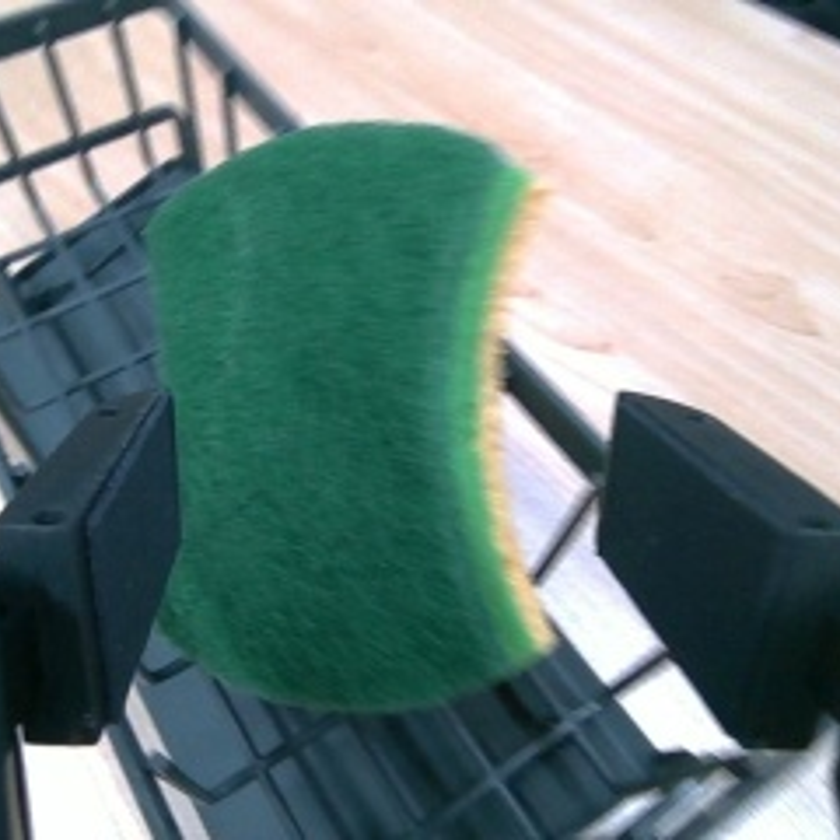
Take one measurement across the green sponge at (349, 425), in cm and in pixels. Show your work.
Real span ≈ 10.0 cm
Opposite edges: (344, 124), (354, 711)
Apparent span = sqrt((354 - 344)^2 + (711 - 124)^2) = 587 px
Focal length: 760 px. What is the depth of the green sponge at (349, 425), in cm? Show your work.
Distance from the camera = focal length * real span / apparent span = 760 * 10.0 / 587 = 12.9 cm
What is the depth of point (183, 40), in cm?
20.6
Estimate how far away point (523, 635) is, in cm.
11.6
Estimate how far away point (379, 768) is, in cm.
15.7
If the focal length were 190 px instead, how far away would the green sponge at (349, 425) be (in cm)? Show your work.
Distance from the camera = focal length * real span / apparent span = 190 * 10.0 / 587 = 3.2 cm
